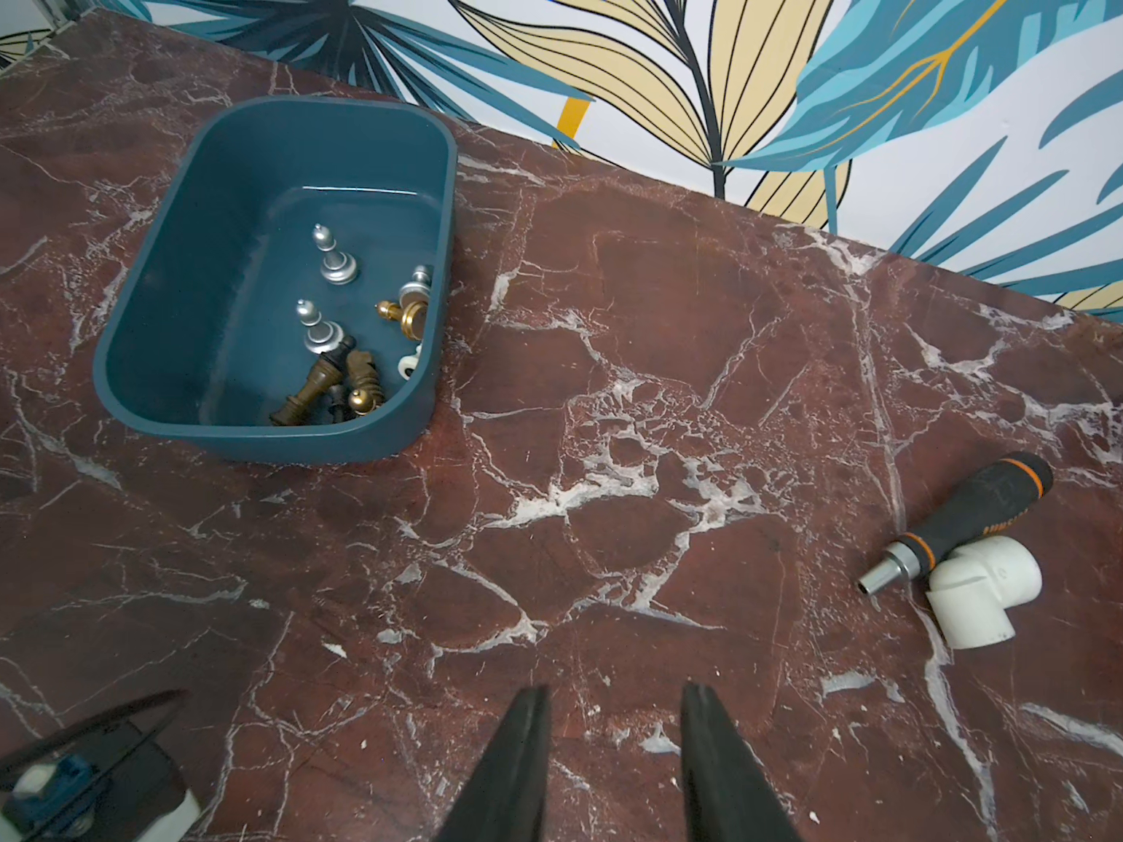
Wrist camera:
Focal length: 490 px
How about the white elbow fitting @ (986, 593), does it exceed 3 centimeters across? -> yes
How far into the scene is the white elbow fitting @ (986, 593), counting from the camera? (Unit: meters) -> 0.28 meters
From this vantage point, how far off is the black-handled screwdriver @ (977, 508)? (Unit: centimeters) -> 31 centimeters
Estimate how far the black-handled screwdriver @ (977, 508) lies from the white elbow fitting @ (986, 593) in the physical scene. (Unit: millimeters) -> 54 millimeters
